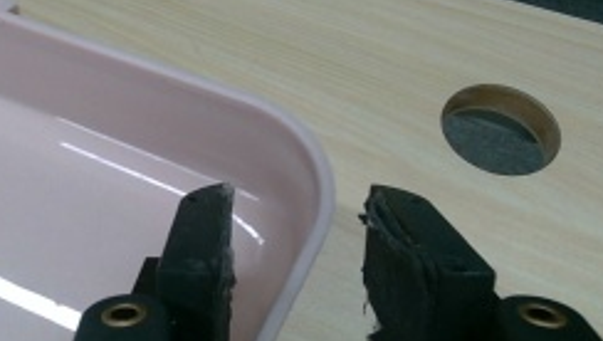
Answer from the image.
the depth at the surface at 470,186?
about 22.6cm

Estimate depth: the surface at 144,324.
about 6.6cm

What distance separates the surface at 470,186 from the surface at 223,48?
about 13.2cm

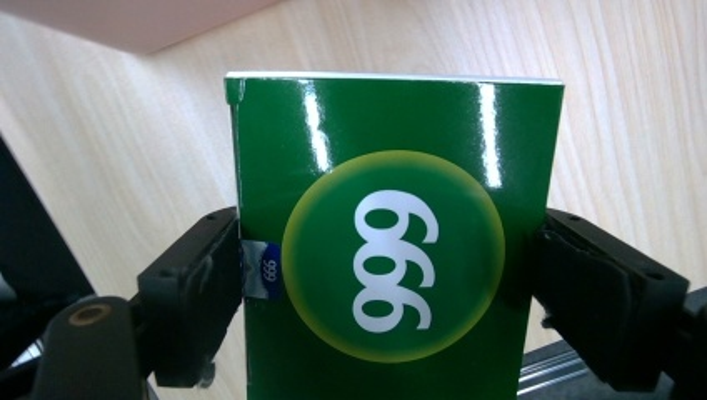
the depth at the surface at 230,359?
about 26.4cm

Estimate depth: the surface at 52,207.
about 23.3cm

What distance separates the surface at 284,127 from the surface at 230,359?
about 24.1cm

